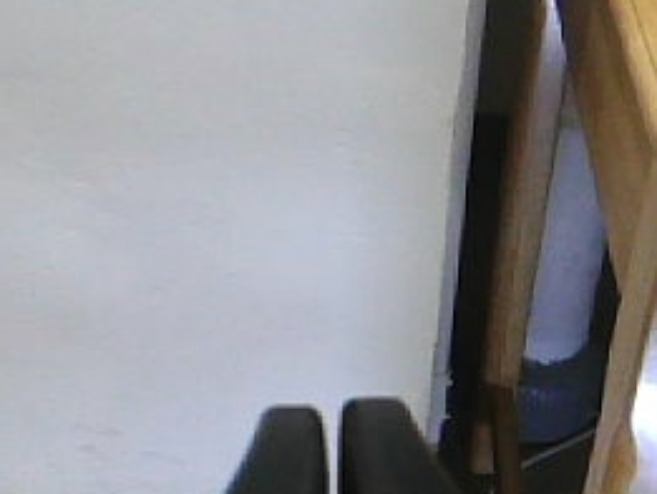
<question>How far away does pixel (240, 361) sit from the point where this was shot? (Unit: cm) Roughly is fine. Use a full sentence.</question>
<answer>In camera coordinates, pixel (240, 361) has a depth of 97 centimetres.</answer>
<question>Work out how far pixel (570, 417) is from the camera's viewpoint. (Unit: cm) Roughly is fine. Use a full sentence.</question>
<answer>From the viewpoint of this photo, pixel (570, 417) is 134 centimetres away.</answer>
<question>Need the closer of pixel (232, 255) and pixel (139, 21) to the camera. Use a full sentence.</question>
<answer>In this photo, of pixel (232, 255) and pixel (139, 21), the one closer to the camera is pixel (139, 21).</answer>
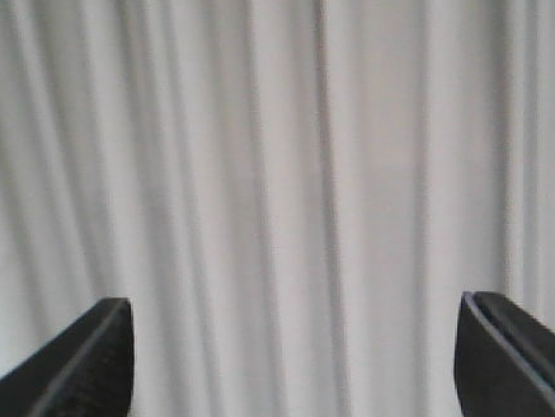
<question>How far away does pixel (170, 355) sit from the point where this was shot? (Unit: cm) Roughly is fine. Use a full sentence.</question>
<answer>In camera coordinates, pixel (170, 355) has a depth of 110 centimetres.</answer>
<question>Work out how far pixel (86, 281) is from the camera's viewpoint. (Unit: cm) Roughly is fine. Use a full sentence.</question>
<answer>From the viewpoint of this photo, pixel (86, 281) is 102 centimetres away.</answer>
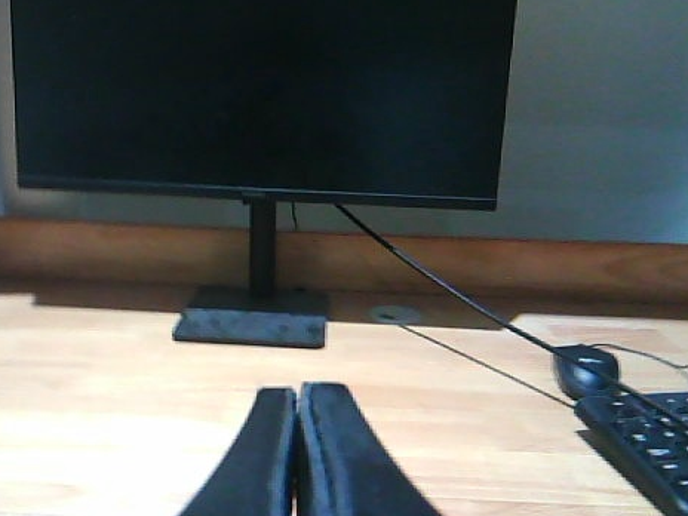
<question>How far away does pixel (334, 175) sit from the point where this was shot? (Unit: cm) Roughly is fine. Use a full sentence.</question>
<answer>In camera coordinates, pixel (334, 175) has a depth of 86 centimetres.</answer>
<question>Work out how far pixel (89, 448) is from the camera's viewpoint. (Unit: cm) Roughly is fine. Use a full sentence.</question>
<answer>From the viewpoint of this photo, pixel (89, 448) is 59 centimetres away.</answer>
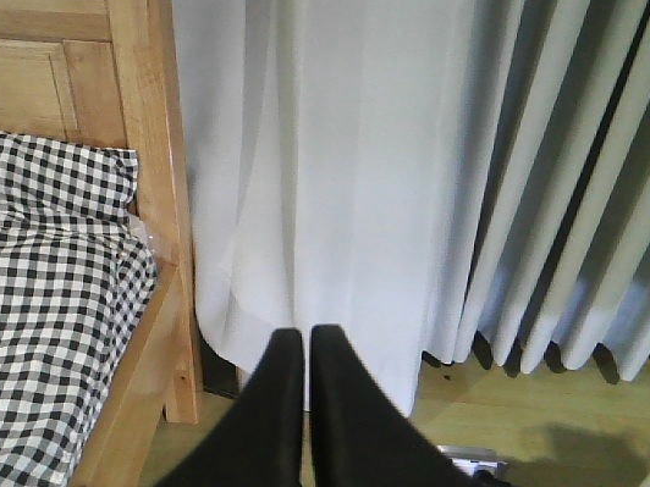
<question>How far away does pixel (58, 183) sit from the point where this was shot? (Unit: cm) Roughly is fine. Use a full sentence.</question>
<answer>In camera coordinates, pixel (58, 183) has a depth of 81 centimetres.</answer>
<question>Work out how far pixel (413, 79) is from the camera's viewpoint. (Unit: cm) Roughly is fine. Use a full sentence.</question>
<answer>From the viewpoint of this photo, pixel (413, 79) is 86 centimetres away.</answer>
